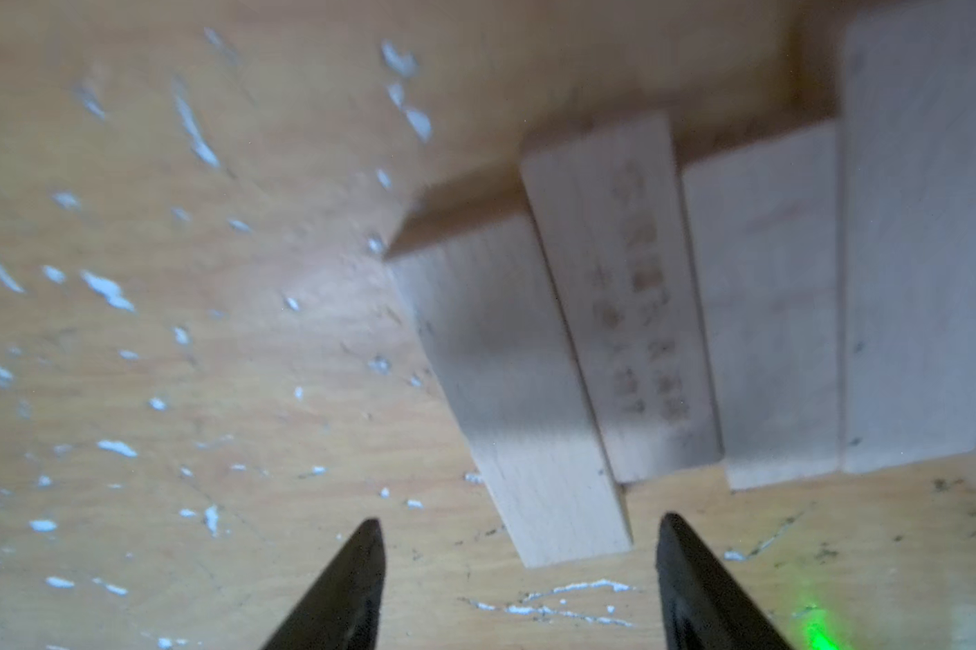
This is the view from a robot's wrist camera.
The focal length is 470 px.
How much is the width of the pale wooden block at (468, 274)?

~2.7 cm

